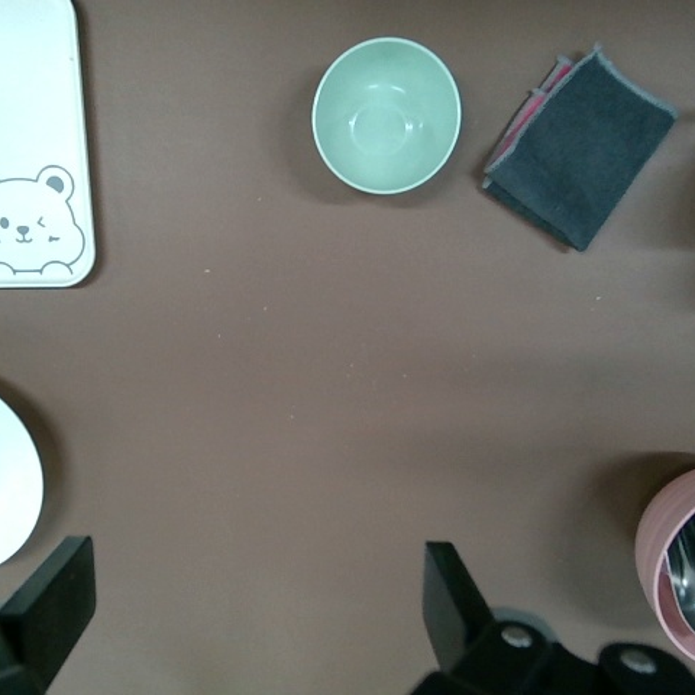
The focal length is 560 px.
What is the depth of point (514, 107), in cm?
49.7
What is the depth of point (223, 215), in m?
0.523
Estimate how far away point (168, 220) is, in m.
0.525
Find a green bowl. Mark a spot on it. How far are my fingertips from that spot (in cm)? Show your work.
Where the fingertips would meet: pixel (263, 554), depth ≈ 16.4 cm
Green bowl: pixel (388, 102), depth ≈ 48.6 cm
Forward = object depth − fingertip depth = 48.6 − 16.4 = 32.2 cm
Right of the fingertips ≈ 8.8 cm
Down from the fingertips ≈ -27.6 cm
Distance = √(forward² + right² + down²) = √(32.2² + 8.8² + (-27.6)²) = 43.3 cm
